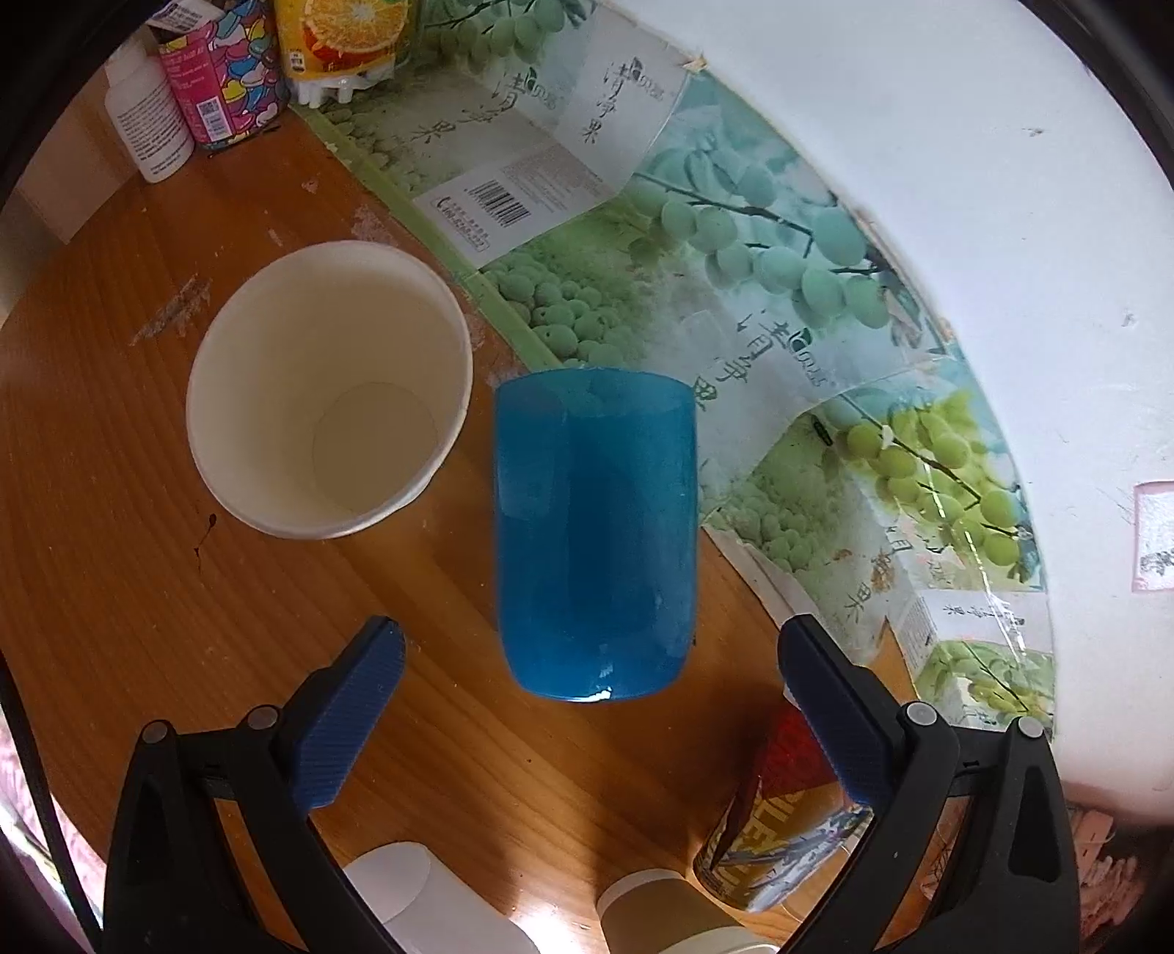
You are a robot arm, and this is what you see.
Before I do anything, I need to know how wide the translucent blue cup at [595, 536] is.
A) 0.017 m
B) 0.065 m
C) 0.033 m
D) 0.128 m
B) 0.065 m
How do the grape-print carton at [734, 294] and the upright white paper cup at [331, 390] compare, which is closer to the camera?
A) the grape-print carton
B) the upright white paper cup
B) the upright white paper cup
